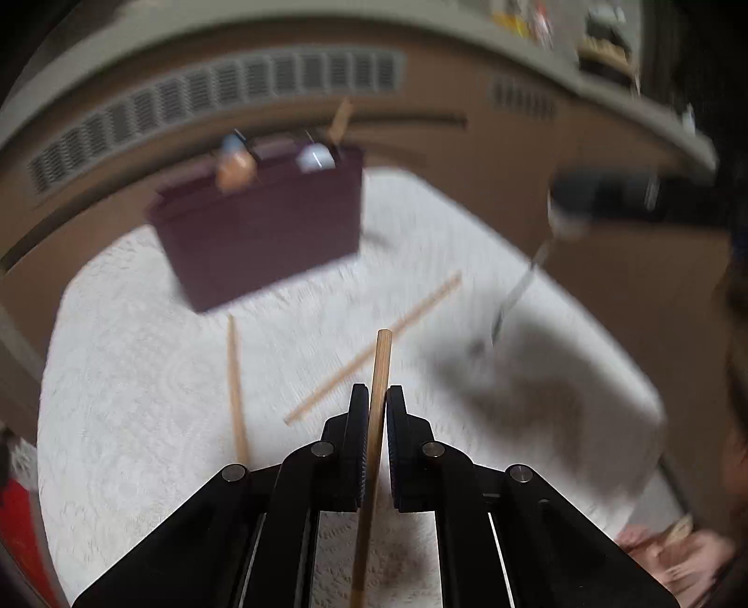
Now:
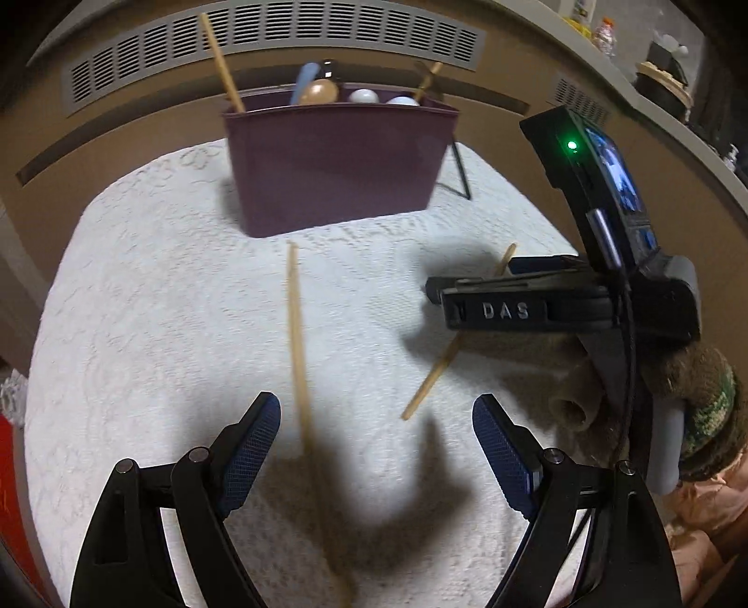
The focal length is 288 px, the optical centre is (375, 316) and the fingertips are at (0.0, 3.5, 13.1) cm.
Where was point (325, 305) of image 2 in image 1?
[261, 373]
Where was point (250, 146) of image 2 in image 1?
[180, 238]
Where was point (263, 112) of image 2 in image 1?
[182, 208]
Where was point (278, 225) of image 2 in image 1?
[219, 296]
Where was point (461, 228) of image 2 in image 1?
[394, 268]
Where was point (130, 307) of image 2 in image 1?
[108, 387]
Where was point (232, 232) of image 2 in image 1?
[181, 310]
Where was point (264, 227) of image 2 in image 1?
[207, 301]
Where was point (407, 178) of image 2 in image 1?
[330, 232]
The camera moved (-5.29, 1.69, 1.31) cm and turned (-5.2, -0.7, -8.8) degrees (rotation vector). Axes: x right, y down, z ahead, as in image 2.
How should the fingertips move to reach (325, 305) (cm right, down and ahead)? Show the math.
Match in image 1: (261, 373)
Lens distortion: too large to triangulate
Depth: about 18.5 cm
Right of the camera = (x - centre x) * depth / focal length = (325 - 375) * 18.5 / 288 = -3.2 cm
Down from the camera = (y - centre y) * depth / focal length = (305 - 316) * 18.5 / 288 = -0.7 cm
From the fingertips = (right, down, depth) - fingertips = (-3.2, -0.7, 18.5) - (0.0, 3.5, 13.1) = (-3.2, -4.2, 5.4) cm
If I closed now, would that point be between the fingertips? no
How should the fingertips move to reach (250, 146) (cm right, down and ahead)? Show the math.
Match in image 1: (180, 238)
Lens distortion: too large to triangulate
Depth: about 14.9 cm
Right of the camera: about -8.0 cm
Down from the camera: about -10.9 cm
From the fingertips = (right, down, depth) - fingertips = (-8.0, -10.9, 14.9) - (0.0, 3.5, 13.1) = (-8.0, -14.4, 1.8) cm
If I closed now, would that point be between the fingertips? no
